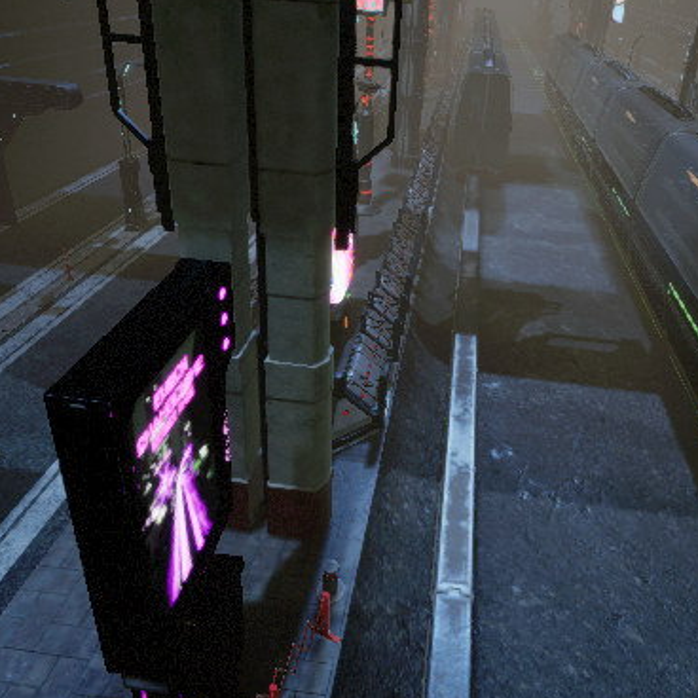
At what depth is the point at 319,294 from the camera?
8.56m

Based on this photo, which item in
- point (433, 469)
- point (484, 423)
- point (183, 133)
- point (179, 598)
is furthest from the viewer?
point (484, 423)

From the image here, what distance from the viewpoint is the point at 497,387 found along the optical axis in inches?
648

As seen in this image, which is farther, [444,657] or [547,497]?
[547,497]

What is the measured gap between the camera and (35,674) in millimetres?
9618

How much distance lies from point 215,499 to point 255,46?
5280 mm

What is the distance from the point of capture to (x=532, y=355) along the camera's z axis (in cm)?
1770

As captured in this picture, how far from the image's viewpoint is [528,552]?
1230cm

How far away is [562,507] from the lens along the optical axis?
518 inches

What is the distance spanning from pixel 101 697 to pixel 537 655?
653 centimetres

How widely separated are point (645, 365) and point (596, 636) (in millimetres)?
8989

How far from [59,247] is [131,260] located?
2.58 meters

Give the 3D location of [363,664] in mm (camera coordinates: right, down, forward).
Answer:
(312, 4663, 10134)

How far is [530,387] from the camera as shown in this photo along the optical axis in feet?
54.0

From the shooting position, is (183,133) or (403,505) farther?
(403,505)

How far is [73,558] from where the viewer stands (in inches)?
436

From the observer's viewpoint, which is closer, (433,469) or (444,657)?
(444,657)

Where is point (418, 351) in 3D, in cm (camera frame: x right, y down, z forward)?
(199, 0, 1688)

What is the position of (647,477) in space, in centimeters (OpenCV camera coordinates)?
(689, 288, 1383)

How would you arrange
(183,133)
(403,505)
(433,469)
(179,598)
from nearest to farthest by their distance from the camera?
(179,598) → (183,133) → (403,505) → (433,469)

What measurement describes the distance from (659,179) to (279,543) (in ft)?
53.2

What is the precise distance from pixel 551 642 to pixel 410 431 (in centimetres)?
511

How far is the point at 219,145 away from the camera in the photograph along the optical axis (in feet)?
24.6
